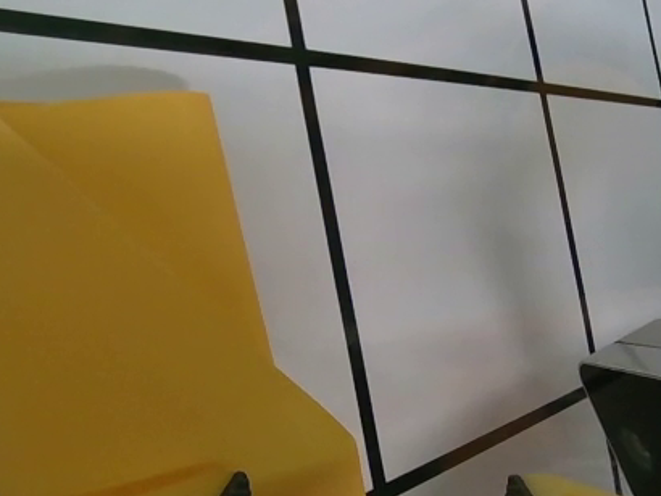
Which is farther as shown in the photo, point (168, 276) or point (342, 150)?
point (342, 150)

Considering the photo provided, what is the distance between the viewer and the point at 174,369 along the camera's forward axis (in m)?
0.095

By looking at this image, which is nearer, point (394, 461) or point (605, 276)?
point (394, 461)

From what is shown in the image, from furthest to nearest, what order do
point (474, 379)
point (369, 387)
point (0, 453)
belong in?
point (474, 379)
point (369, 387)
point (0, 453)

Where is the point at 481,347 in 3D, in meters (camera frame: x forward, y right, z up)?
(0.169, 0.041, -0.027)

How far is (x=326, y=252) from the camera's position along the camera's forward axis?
0.465 ft

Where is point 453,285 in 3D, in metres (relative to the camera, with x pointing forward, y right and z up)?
(0.166, 0.032, -0.010)

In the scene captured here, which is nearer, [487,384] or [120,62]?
[120,62]

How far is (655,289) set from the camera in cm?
24.0

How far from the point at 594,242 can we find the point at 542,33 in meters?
0.074

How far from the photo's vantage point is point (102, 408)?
89mm

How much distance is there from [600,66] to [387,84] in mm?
120

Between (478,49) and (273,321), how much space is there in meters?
0.111

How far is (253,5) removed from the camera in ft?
0.460

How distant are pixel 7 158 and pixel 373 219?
0.081 m

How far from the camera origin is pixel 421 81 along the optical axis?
17.1 centimetres

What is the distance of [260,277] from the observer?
0.130 m

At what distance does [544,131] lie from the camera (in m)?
0.206

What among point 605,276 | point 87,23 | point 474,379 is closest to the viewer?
point 87,23

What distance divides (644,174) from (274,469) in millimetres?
211

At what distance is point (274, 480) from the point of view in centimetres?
9.8

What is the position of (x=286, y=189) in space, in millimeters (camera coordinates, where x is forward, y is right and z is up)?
(138, -9, 12)

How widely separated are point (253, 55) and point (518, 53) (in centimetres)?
10.3
